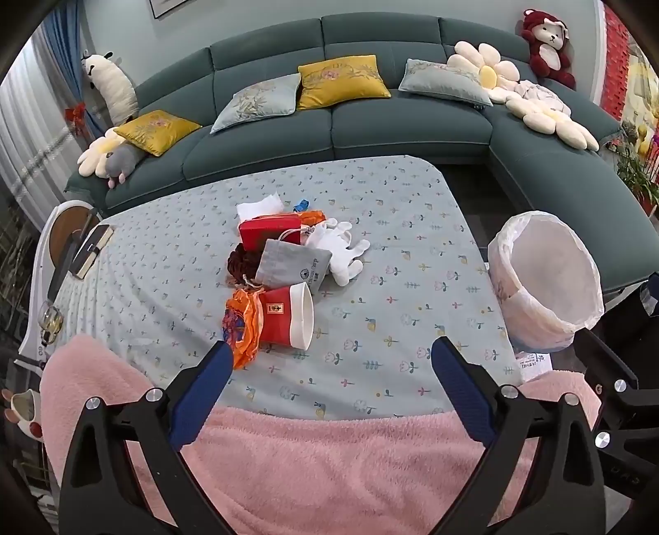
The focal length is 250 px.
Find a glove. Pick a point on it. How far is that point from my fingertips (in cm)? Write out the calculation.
Where the fingertips would meet: at (330, 333), depth ~ 13.1 cm
Glove: at (342, 247), depth ~ 39.7 cm
Forward = object depth - fingertip depth = 39.7 - 13.1 = 26.6 cm
Right of the fingertips ~ 1.8 cm
Down from the fingertips ~ -6.6 cm
Distance = sqrt(forward**2 + right**2 + down**2) = sqrt(26.6**2 + 1.8**2 + (-6.6)**2) = 27.5 cm
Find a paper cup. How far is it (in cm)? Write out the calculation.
Position in the image: (288, 319)
Edges: (285, 287), (287, 347)
Size in pixels = sqrt((287 - 285)**2 + (347 - 287)**2) = 60 px
Real size ~ 8.2 cm
Distance from the camera = focal length * real size / size in pixels = 250 * 8.2 / 60 = 34.2 cm
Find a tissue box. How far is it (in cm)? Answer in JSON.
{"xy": [267, 233], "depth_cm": 36.1}
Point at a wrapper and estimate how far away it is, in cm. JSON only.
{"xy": [241, 329], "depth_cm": 33.2}
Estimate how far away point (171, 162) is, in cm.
100.4
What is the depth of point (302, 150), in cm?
94.0
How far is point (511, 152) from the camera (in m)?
0.708
